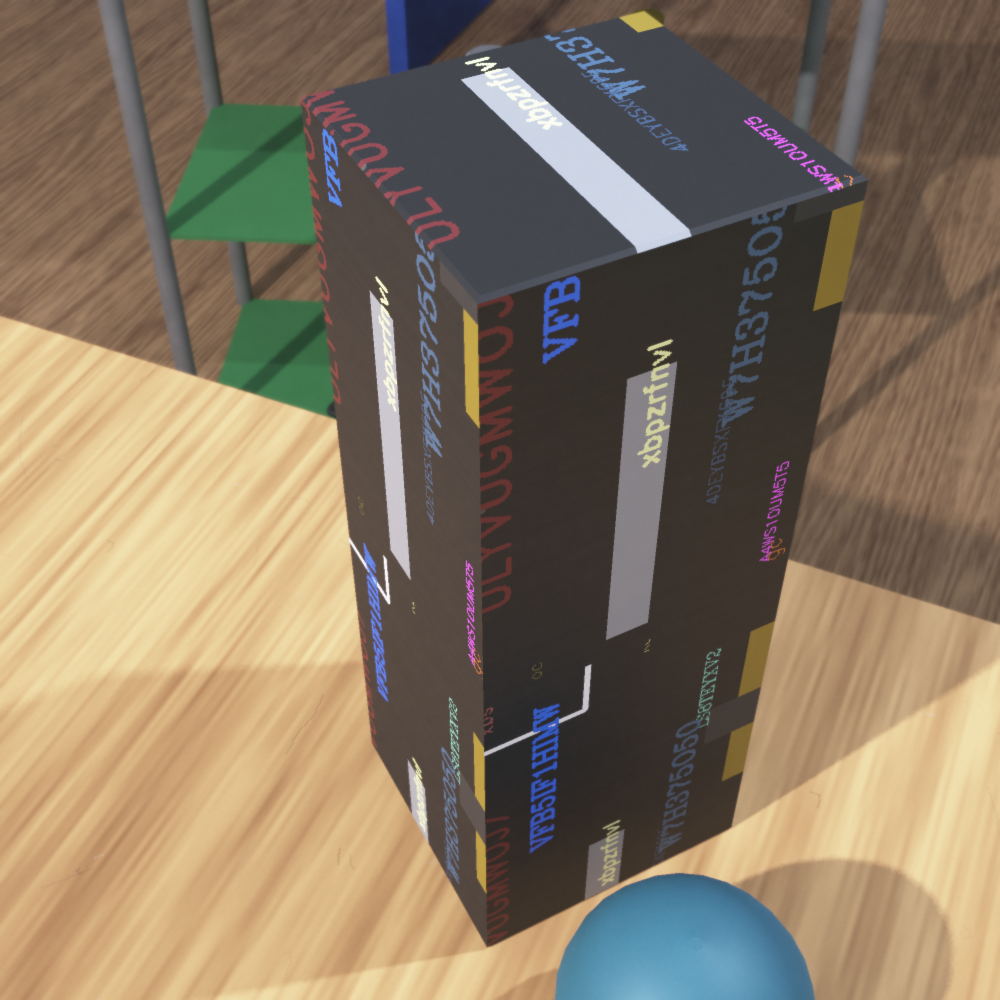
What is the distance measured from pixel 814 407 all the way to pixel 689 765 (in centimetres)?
10.8

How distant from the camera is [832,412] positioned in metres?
1.672

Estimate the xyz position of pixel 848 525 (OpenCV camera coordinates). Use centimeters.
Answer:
(38.4, 2.8, 153.7)

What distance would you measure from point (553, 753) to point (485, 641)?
0.162 ft

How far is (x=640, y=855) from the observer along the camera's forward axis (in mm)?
354

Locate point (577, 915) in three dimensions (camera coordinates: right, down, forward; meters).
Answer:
(0.020, 0.105, 0.352)

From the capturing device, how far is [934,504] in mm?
1560

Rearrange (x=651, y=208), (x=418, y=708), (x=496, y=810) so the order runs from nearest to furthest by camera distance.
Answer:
(x=651, y=208) < (x=496, y=810) < (x=418, y=708)

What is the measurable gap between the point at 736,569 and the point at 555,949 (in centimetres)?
11.8

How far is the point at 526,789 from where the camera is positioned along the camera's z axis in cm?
30.5

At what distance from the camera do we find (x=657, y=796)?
337mm

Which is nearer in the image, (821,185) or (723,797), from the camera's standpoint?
(821,185)

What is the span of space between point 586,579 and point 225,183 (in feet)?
4.358

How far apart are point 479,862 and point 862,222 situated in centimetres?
178.1

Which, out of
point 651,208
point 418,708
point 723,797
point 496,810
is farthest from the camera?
point 723,797

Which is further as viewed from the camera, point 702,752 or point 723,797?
point 723,797

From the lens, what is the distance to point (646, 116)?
0.245 m

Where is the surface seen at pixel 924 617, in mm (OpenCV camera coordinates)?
(128, 36, 422)

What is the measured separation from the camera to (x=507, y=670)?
27.2cm

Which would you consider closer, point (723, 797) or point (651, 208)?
point (651, 208)

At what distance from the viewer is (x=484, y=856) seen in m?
0.316

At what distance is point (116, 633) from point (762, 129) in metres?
0.260

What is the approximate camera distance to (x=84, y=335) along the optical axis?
177.9 cm
